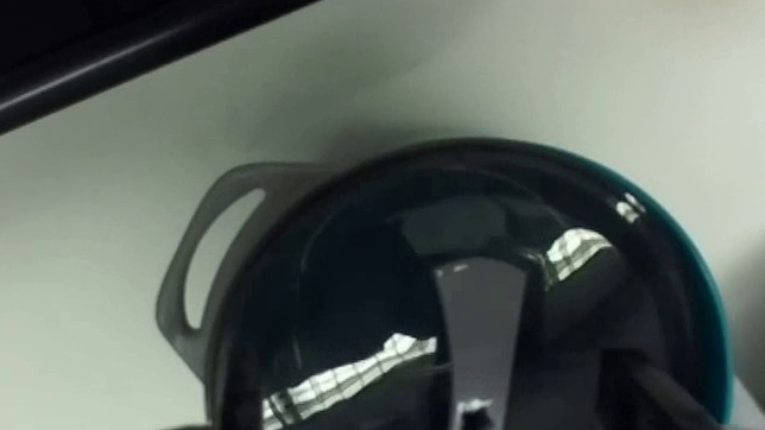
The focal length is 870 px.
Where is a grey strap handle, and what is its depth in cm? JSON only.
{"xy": [285, 178], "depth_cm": 19.0}
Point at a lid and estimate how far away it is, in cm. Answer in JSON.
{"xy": [437, 291], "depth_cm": 17.9}
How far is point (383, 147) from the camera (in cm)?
26.6
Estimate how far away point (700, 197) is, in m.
0.26
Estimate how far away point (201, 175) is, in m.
0.27
